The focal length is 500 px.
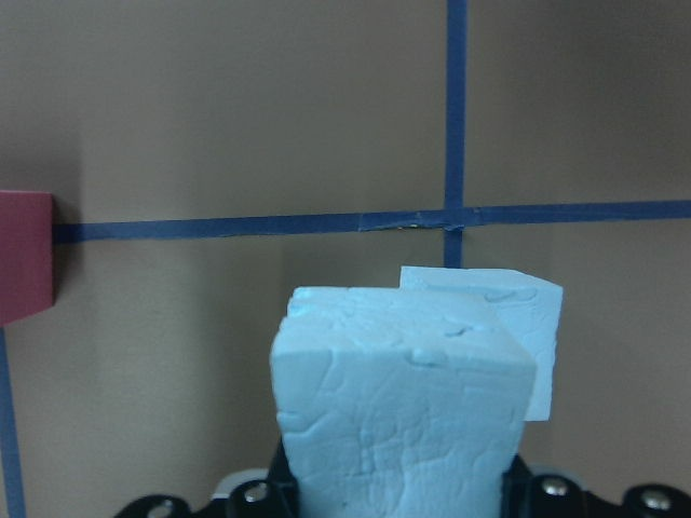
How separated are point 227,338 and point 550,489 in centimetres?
19.4

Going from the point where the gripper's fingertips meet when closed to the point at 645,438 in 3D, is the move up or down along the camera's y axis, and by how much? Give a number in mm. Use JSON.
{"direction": "down", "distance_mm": 44}

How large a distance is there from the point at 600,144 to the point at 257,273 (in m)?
0.19

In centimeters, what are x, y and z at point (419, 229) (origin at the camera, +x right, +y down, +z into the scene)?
(3.8, -1.7, 26.5)

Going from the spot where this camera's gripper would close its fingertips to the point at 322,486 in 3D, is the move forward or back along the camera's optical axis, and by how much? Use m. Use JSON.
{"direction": "back", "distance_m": 0.042}

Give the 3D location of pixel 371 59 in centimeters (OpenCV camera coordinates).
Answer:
(1.2, -10.3, 25.5)

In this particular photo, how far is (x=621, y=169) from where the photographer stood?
0.27 meters

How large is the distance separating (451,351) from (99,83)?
0.23m

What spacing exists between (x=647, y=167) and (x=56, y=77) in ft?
1.01

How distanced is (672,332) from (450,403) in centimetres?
22.6

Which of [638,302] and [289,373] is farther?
[638,302]

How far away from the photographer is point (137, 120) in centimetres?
25.4

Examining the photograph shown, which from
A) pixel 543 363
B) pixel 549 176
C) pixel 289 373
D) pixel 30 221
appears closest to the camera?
pixel 289 373

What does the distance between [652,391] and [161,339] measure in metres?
0.27

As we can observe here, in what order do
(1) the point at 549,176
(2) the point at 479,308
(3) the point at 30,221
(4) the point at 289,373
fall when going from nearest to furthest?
(4) the point at 289,373, (2) the point at 479,308, (3) the point at 30,221, (1) the point at 549,176

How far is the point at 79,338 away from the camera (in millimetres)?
265

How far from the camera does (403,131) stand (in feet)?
0.85

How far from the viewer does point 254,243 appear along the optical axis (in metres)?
0.26

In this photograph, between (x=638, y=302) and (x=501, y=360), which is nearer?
(x=501, y=360)

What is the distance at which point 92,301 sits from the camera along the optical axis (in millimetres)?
263

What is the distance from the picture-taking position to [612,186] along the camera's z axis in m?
0.27

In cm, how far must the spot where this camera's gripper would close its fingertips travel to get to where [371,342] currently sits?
6.0

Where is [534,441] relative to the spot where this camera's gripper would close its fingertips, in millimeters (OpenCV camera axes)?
(93, 44, 121)

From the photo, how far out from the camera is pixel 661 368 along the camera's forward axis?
28.0 cm

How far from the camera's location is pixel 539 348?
213 millimetres

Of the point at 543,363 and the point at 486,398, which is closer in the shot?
the point at 486,398

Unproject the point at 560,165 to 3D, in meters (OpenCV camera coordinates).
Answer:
(0.112, -0.050, 0.265)
